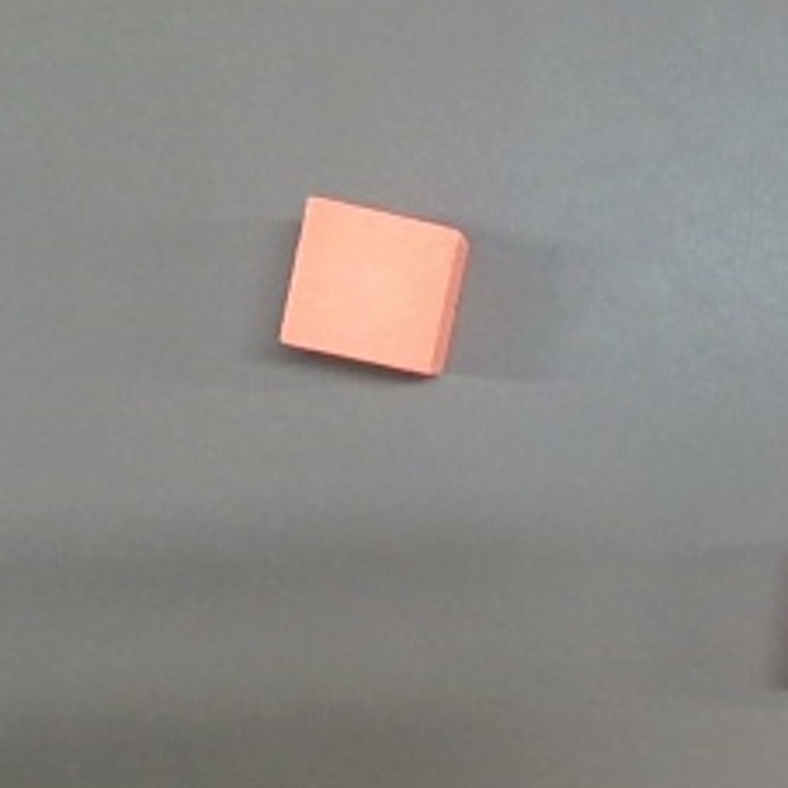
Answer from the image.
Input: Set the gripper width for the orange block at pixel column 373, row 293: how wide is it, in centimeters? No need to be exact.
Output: Best guess: 6 cm.
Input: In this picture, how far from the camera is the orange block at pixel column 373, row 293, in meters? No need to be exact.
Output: It's 0.53 m away.
